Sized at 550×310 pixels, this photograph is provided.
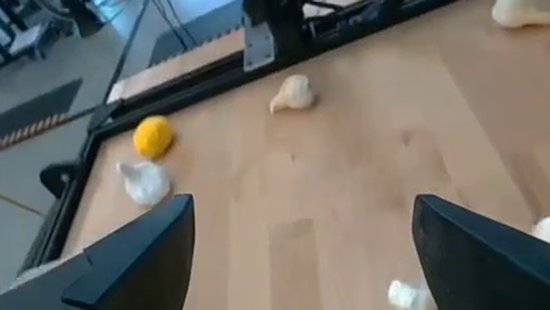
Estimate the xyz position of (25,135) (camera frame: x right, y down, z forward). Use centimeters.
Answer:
(-176.8, -14.0, 317.8)

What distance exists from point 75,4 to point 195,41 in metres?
1.788

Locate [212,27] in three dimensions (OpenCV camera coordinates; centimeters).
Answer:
(-43.5, -88.9, 313.1)

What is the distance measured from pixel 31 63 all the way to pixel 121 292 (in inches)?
191.83

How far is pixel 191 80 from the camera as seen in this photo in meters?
0.749

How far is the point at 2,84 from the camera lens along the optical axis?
4.194m

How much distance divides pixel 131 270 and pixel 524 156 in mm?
422

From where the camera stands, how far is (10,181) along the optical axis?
9.251ft

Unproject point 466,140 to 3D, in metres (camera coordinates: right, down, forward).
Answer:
(0.189, -0.014, 0.451)

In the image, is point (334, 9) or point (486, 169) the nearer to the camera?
point (486, 169)

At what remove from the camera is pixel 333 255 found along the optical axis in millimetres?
427

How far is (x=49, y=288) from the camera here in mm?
64

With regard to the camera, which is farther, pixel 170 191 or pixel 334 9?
pixel 334 9

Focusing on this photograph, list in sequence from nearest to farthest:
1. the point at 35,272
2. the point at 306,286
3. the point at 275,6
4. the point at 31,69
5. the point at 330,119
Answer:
the point at 306,286, the point at 35,272, the point at 330,119, the point at 275,6, the point at 31,69

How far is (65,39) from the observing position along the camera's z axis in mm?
4299

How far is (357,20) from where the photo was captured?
64.6 cm

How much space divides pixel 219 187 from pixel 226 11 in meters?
2.856

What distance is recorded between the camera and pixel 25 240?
7.649ft

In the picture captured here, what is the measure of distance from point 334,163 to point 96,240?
1.081 feet

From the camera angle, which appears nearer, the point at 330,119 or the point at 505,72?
the point at 505,72

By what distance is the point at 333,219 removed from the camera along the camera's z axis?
456 millimetres

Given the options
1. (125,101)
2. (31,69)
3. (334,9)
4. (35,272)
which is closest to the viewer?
(35,272)

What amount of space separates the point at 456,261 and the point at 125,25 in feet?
13.618
